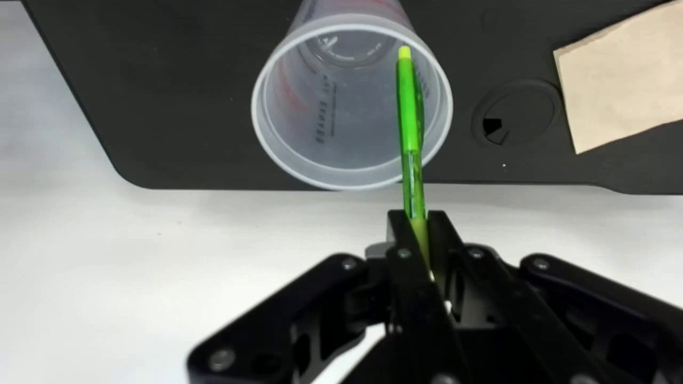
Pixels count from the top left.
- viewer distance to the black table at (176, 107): 12.0 inches
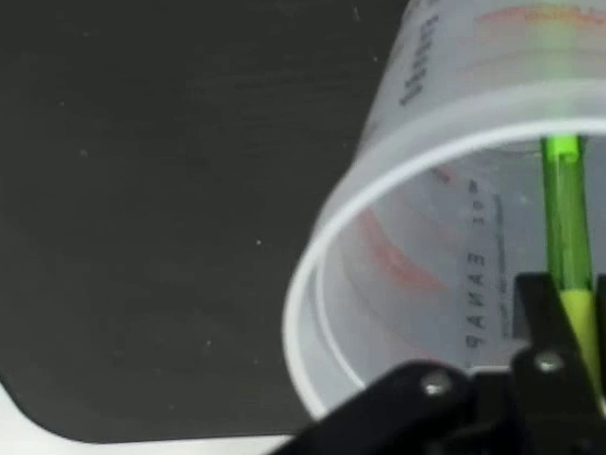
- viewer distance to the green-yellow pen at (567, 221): 6.7 inches
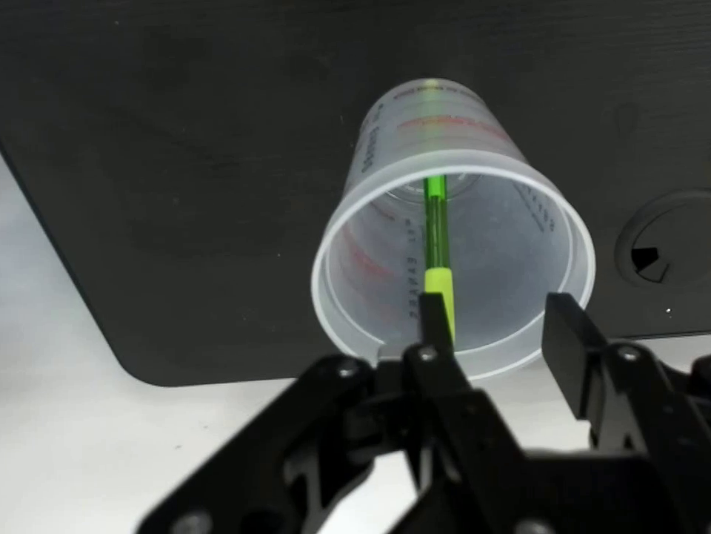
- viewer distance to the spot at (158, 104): 10.0 inches
